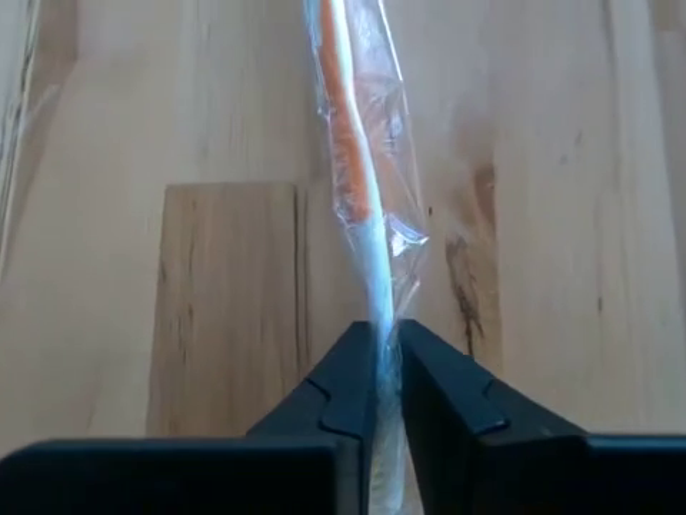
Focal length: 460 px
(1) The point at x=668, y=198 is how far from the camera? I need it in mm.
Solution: I'd estimate 114 mm.
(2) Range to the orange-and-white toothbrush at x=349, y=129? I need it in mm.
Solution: That's 121 mm.
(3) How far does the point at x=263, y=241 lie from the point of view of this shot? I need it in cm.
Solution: About 12.1 cm from the camera.
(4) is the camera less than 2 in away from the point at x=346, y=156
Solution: No
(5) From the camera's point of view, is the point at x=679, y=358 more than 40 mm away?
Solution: Yes
